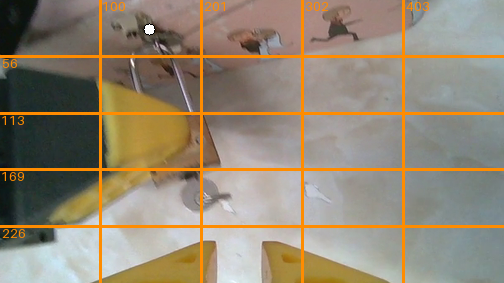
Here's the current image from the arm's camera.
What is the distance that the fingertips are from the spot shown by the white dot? Around 115 mm to the spot shown by the white dot.
